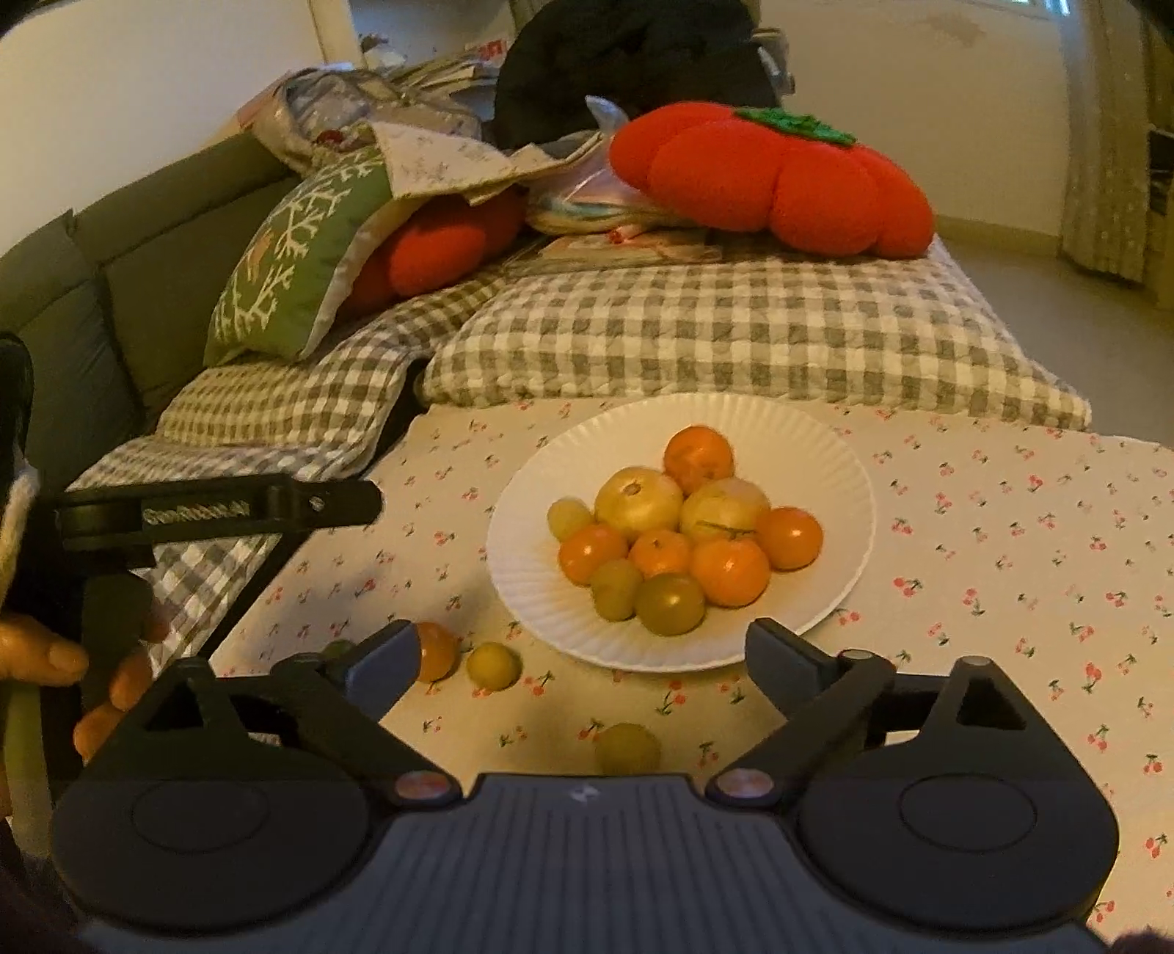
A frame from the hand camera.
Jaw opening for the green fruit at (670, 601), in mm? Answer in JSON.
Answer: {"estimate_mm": 31}
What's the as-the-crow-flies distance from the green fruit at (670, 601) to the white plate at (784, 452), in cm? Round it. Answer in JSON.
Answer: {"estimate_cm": 14}
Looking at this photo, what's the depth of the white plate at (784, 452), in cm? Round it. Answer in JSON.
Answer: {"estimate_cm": 31}
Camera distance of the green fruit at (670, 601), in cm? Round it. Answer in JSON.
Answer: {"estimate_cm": 23}
